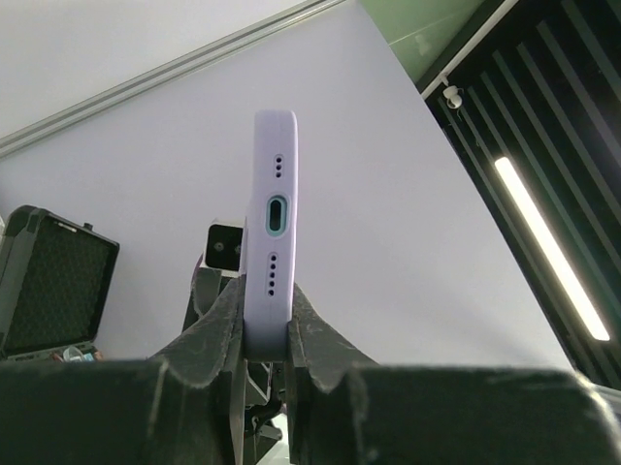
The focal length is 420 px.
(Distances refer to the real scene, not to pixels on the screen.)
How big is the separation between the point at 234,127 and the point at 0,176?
51.6cm

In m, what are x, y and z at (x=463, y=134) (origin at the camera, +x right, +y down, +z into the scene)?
(0.993, -0.645, 2.824)

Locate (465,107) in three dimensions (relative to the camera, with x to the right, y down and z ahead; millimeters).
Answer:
(954, -781, 2679)

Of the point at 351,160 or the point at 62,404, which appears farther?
the point at 351,160

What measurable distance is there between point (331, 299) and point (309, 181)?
0.862 ft

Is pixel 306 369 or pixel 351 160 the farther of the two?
pixel 351 160

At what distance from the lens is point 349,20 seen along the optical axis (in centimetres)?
99.1

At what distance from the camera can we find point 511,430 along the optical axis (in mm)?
32

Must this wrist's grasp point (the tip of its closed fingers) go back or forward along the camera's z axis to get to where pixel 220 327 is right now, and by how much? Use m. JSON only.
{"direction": "back", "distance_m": 0.053}

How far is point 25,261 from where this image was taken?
0.526m

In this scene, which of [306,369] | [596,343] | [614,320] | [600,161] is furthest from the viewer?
[596,343]

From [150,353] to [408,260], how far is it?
583 millimetres

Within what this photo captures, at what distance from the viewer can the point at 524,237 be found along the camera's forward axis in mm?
2775

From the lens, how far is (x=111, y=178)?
2.883ft

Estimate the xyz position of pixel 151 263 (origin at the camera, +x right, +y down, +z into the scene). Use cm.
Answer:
(-34.2, 6.8, 87.0)

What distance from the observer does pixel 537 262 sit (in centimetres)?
276.7

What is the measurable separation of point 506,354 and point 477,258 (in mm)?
215

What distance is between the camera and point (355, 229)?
3.033 ft

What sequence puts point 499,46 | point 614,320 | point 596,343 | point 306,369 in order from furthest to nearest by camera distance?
point 596,343 > point 614,320 > point 499,46 > point 306,369

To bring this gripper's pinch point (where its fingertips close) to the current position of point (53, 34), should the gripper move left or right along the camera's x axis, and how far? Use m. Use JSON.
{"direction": "left", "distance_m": 0.411}

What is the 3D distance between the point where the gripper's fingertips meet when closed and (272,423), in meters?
0.337

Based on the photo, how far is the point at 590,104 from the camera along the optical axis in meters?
1.956

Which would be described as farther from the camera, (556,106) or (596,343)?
(596,343)

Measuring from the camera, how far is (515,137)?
8.063ft

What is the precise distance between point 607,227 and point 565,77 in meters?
0.776

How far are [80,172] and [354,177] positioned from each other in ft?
1.979

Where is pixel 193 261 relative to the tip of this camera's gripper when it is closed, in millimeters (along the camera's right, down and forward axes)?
(-238, 41, 734)
